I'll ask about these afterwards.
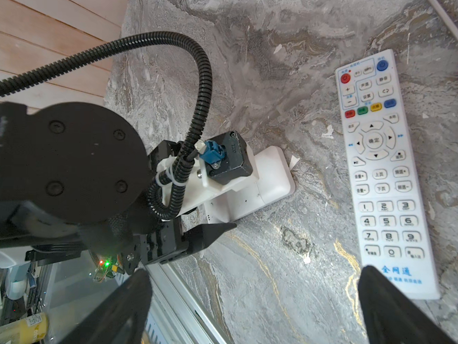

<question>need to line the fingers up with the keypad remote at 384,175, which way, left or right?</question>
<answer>The keypad remote at 384,175 is positioned to the gripper's right.</answer>
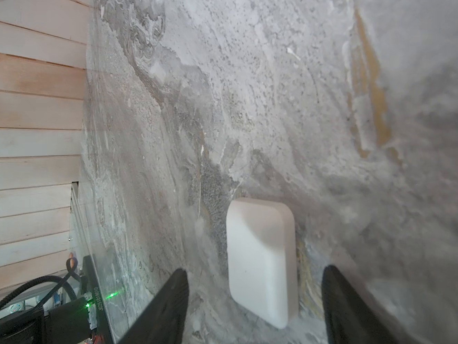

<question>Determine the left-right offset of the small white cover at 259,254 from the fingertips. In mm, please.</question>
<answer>For the fingers to line up with the small white cover at 259,254, the hand should shift 4 mm right.</answer>
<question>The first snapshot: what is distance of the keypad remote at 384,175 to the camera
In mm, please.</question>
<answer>The camera is separated from the keypad remote at 384,175 by 183 mm.</answer>
